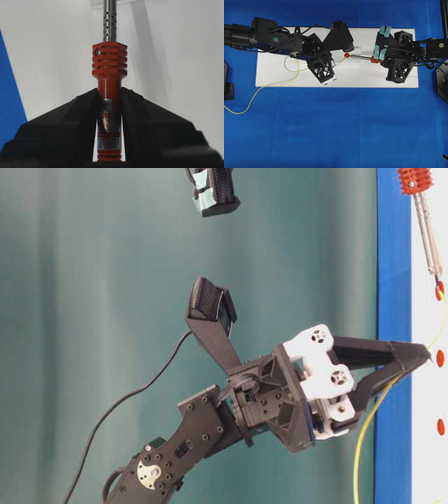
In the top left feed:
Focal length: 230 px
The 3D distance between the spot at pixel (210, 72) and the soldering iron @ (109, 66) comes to 0.116 m.
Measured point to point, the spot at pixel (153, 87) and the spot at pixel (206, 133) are 0.071 m apart.
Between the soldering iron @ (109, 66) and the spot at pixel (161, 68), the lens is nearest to the soldering iron @ (109, 66).
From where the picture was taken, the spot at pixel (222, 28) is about 0.210 m away.
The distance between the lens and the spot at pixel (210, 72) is 0.215 m.
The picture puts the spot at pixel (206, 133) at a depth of 0.225 m.
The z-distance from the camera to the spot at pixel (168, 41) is 0.210 m.
